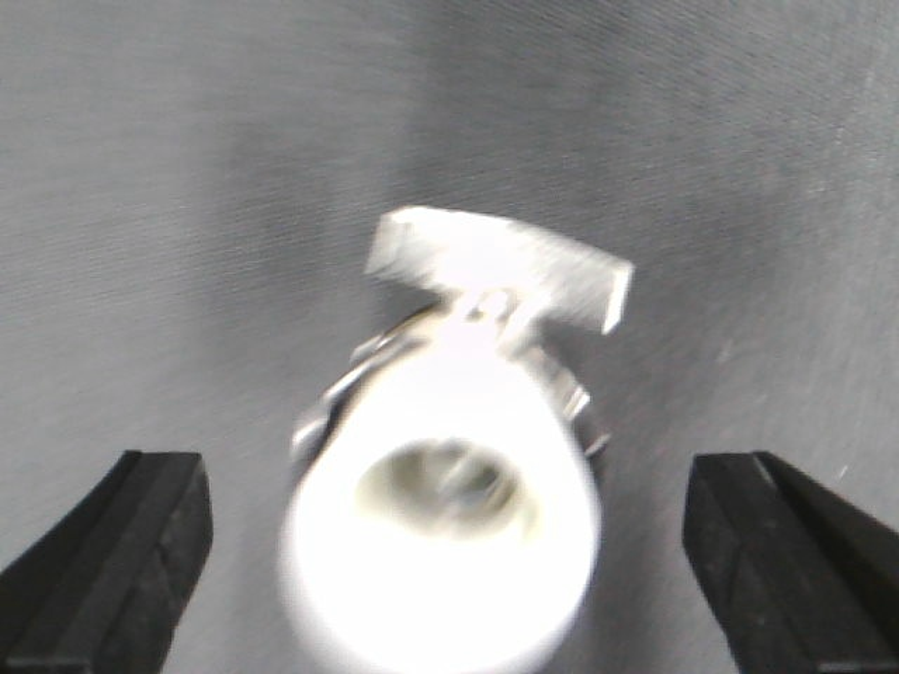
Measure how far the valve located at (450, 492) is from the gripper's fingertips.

65 mm

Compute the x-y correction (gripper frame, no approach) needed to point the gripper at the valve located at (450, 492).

1 mm right / 38 mm down

